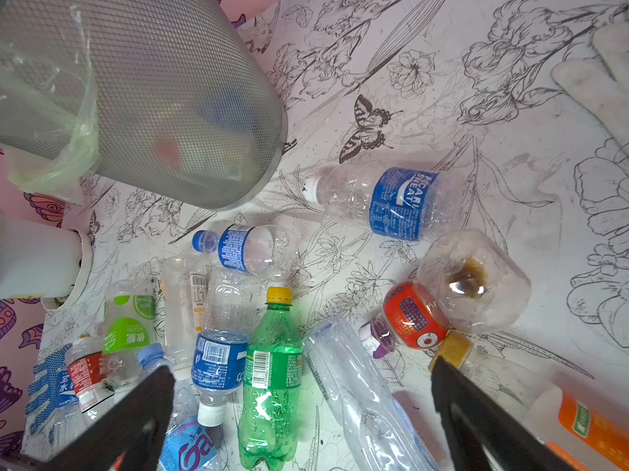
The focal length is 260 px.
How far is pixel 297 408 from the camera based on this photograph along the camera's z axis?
0.30 meters

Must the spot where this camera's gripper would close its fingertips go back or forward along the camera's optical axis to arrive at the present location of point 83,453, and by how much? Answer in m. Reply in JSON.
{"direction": "back", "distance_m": 0.037}

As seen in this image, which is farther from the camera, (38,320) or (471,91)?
(38,320)

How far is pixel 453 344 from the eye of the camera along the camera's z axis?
0.22 m

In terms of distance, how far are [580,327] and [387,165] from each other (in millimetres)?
217

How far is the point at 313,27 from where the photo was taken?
1.363 feet

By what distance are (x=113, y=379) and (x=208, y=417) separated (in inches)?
7.65

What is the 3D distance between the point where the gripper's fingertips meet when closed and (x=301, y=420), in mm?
247

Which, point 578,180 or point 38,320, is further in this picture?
point 38,320

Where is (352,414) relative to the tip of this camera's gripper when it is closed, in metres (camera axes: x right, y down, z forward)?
(0.036, 0.097, 0.140)

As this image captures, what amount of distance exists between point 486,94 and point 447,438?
0.32m

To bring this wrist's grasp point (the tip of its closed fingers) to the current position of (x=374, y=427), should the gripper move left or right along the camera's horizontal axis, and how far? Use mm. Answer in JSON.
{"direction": "right", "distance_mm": 55}

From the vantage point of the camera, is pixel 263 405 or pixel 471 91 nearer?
pixel 263 405

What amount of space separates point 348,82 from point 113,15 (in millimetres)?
276

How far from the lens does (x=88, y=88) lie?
17.4 centimetres

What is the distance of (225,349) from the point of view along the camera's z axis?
0.29m

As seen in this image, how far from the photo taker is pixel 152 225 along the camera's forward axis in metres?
0.48

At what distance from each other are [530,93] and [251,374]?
0.38m

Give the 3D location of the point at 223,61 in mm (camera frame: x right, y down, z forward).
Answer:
(-91, -161, 257)

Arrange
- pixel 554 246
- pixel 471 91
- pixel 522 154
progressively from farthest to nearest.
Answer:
pixel 471 91
pixel 522 154
pixel 554 246

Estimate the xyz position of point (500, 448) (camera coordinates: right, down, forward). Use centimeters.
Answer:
(4.5, 4.9, 6.8)

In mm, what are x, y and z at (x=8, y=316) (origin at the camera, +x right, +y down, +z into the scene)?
(-693, 172, 568)

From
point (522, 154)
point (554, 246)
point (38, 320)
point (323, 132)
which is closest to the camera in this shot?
point (554, 246)

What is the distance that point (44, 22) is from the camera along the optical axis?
14.2cm

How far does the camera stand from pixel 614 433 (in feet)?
0.57

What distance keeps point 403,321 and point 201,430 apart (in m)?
0.27

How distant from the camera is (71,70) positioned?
0.533 feet
